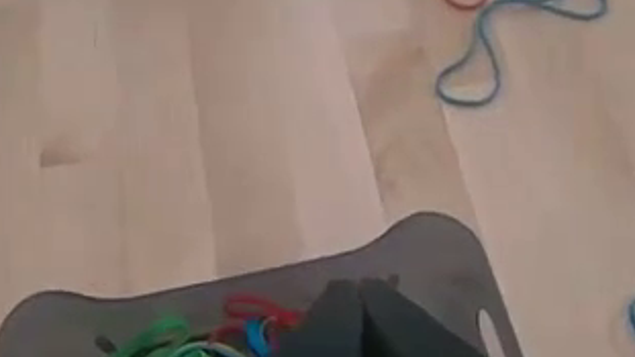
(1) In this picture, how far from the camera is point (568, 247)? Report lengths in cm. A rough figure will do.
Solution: 35 centimeters
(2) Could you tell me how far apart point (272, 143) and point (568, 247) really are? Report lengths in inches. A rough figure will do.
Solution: 7 inches
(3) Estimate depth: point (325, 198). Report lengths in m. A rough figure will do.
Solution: 0.36 meters
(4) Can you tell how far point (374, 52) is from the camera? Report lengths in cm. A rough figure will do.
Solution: 41 centimeters
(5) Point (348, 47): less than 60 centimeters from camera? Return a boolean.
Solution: true
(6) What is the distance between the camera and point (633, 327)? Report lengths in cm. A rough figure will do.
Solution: 33 centimeters
